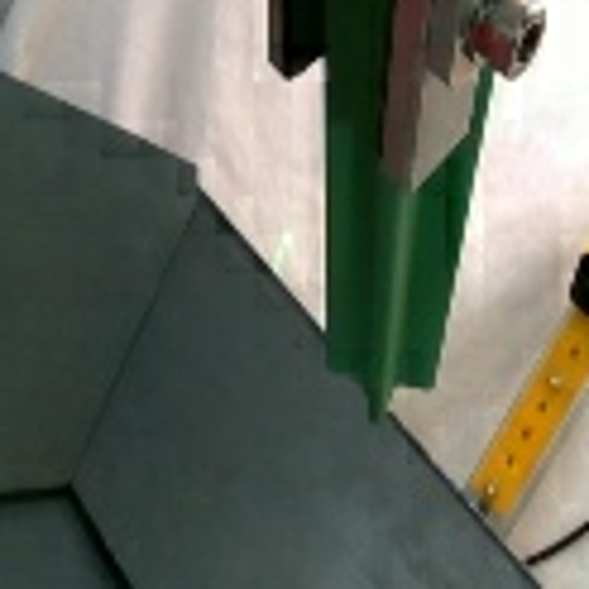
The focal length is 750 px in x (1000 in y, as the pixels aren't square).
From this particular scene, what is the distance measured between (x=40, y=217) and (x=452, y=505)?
0.319 m

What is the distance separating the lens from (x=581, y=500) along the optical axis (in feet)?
1.925

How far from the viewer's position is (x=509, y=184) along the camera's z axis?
64.1cm

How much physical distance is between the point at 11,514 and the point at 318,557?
197 mm

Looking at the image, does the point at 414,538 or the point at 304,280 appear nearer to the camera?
the point at 414,538

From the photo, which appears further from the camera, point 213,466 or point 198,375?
point 198,375

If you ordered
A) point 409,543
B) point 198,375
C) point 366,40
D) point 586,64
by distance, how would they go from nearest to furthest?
point 366,40
point 409,543
point 198,375
point 586,64

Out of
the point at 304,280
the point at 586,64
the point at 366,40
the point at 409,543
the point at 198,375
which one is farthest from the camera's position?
the point at 304,280

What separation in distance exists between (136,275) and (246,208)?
0.597ft

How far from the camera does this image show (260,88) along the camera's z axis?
2.474 ft

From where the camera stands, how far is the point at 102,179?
0.562m

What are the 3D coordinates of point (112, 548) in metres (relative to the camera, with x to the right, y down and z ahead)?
(-0.119, 0.125, 0.504)

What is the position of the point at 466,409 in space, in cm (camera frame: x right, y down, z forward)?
(14.6, 7.2, 63.3)

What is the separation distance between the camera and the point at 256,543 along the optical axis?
0.506 metres

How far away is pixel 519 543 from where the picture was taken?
23.93 inches

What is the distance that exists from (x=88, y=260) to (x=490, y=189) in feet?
1.117

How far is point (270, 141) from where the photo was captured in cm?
74.3

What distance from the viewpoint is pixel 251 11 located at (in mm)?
766

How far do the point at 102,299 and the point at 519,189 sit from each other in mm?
350

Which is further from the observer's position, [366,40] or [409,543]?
[409,543]

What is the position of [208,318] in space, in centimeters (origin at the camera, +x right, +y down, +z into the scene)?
(-6.7, 1.4, 59.3)

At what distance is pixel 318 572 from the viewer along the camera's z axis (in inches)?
19.64

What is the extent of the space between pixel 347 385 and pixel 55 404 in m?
0.208
